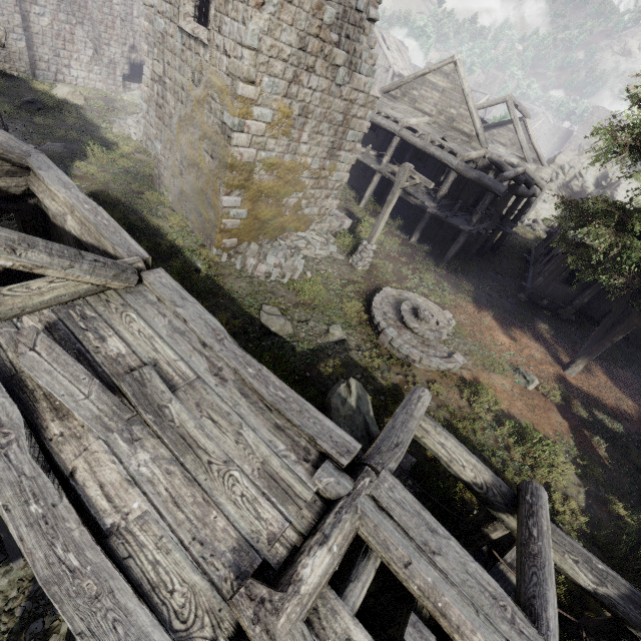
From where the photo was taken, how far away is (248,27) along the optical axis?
27.1ft

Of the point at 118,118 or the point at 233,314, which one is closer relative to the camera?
the point at 233,314

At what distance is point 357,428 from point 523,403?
23.5ft

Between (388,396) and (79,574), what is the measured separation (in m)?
8.23

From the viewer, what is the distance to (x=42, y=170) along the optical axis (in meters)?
6.47

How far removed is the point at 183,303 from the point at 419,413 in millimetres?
4181

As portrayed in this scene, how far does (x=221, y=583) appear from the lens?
2.84 metres

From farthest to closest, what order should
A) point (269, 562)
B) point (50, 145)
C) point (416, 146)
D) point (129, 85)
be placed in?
point (129, 85) > point (416, 146) > point (50, 145) > point (269, 562)

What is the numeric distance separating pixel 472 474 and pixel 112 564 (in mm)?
5166

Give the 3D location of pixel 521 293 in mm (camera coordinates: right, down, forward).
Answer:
(11405, -1507, 18203)

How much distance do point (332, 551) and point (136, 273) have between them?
4662 mm

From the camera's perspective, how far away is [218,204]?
11.5m

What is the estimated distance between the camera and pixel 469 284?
17.6 m

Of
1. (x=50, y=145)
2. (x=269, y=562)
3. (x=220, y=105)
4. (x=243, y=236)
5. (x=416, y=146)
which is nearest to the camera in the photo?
(x=269, y=562)

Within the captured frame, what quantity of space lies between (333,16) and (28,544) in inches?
507

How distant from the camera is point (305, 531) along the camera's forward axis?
3.34 metres

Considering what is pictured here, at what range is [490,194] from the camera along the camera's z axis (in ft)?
53.3

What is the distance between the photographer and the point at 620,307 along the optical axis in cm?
1259

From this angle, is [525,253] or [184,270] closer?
[184,270]

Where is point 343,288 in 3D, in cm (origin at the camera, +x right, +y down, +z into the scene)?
(95, -132, 1345)

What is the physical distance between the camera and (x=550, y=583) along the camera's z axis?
3768 mm

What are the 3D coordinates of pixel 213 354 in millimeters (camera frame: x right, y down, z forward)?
(-1534, 483, 4609)

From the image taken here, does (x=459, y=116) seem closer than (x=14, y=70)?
Yes
